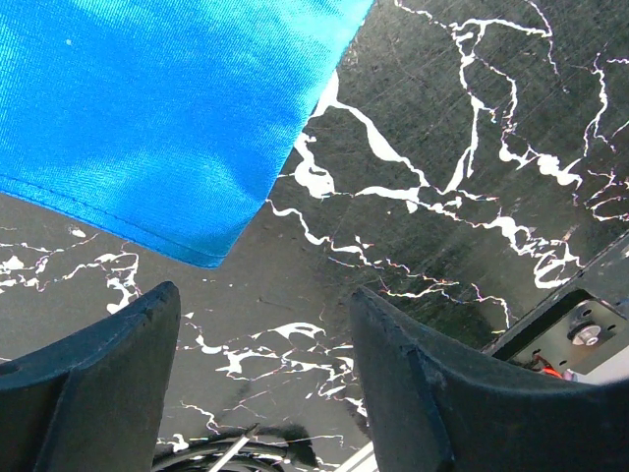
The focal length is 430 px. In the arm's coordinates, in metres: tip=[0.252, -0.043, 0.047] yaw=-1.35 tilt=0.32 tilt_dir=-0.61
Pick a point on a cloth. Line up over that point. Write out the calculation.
Cloth: pixel (116, 108)
Going straight down, the gripper lands at: (243, 234)
Offset right in the image ≈ -0.038 m
Offset up in the image ≈ 0.058 m
Image right, in the arm's axes = (cos(yaw), sin(yaw)) = (cos(-1.35), sin(-1.35)) = (0.219, -0.976)
Image up, in the arm's axes = (-sin(yaw), cos(yaw)) = (0.976, 0.219)
Move = offset right × image right + offset up × image up = -0.038 × (0.219, -0.976) + 0.058 × (0.976, 0.219) = (0.048, 0.050) m
Goal = tip + move = (0.252, -0.043) + (0.048, 0.050) = (0.300, 0.007) m
Distance to move = √(0.048² + 0.050²) = 0.069 m
Lined up already (within 0.02 m)? 0.069 ≥ 0.02, so no
